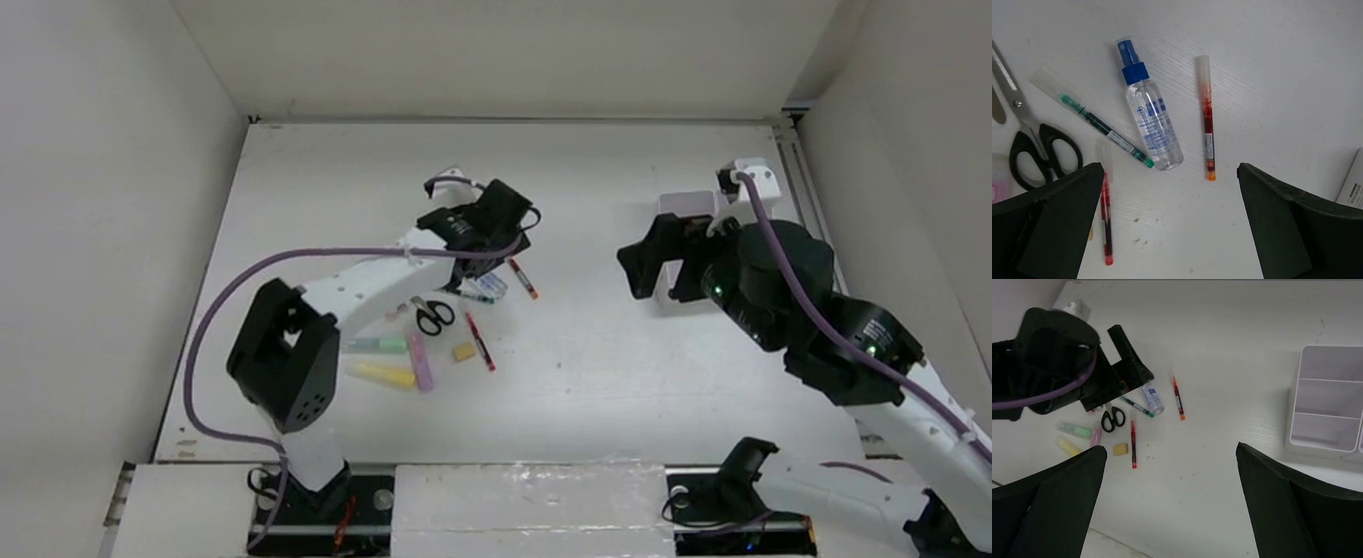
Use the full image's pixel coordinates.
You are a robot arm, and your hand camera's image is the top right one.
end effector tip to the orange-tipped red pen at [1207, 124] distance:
12 cm
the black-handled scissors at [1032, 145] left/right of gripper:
Left
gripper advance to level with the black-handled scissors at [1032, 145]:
5 cm
